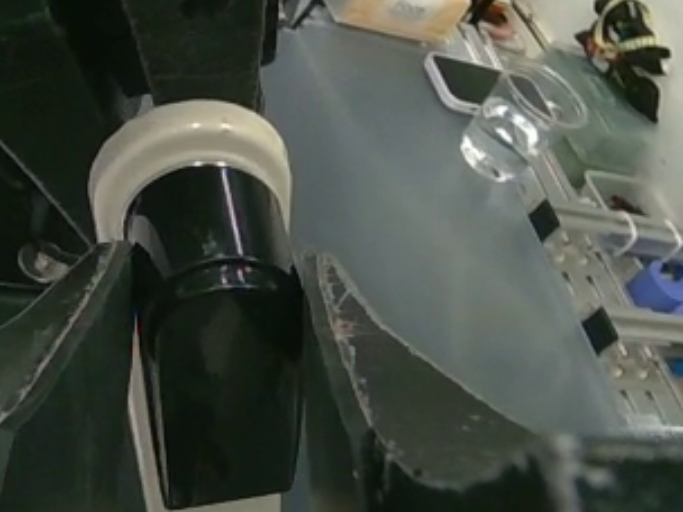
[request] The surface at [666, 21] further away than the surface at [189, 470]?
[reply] yes
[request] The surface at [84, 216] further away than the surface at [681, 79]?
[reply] no
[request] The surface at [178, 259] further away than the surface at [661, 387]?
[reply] no
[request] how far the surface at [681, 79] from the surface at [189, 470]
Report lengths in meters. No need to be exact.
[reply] 2.70
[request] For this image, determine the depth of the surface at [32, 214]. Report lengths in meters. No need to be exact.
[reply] 0.53
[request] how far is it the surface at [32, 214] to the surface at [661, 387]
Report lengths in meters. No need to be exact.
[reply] 0.53
